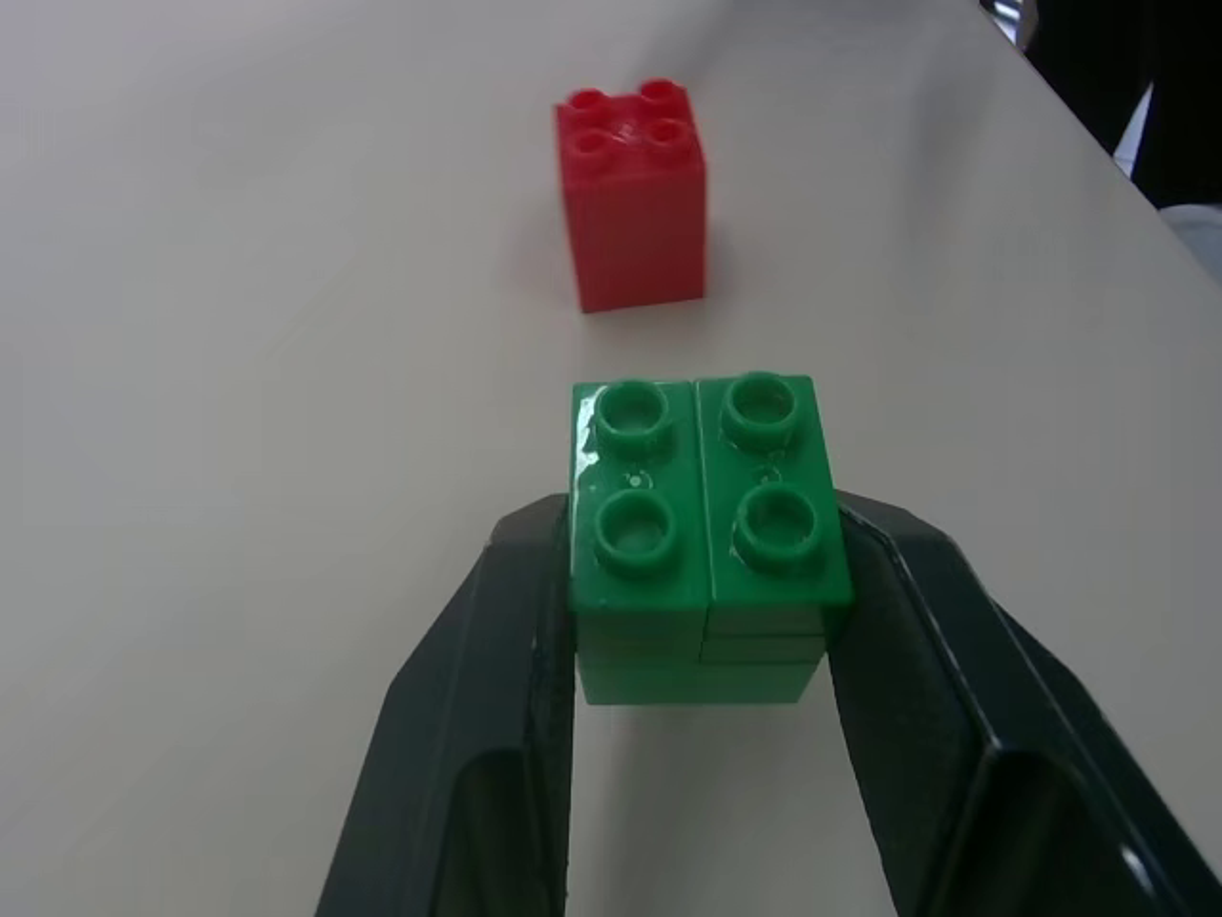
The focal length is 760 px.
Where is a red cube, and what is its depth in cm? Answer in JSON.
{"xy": [634, 182], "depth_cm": 15.1}
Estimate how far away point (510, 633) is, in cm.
6.7
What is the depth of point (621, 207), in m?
0.155
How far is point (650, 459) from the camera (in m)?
0.089
